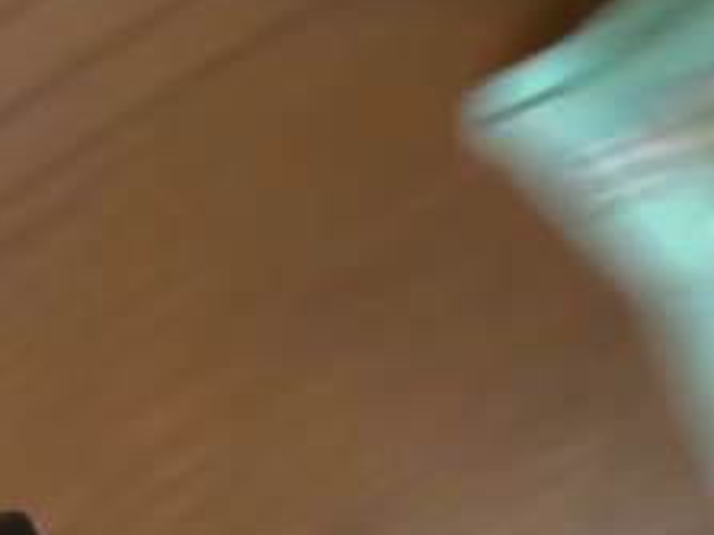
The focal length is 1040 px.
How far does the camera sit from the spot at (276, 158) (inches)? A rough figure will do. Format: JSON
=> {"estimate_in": 9}
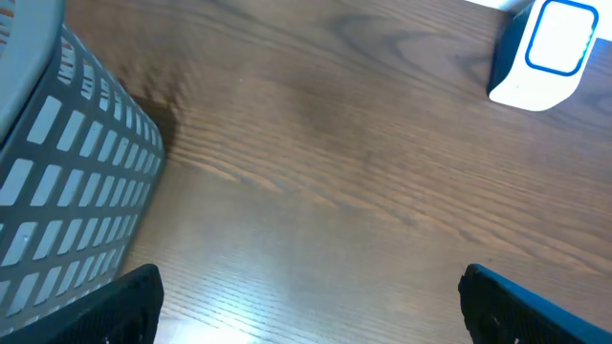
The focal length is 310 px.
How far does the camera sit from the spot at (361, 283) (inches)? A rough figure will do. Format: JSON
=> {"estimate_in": 16}
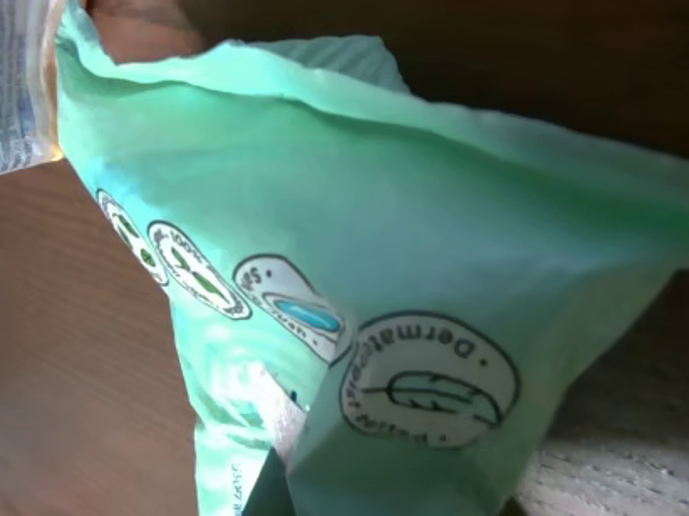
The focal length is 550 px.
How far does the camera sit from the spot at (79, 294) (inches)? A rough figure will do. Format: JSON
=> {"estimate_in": 6}
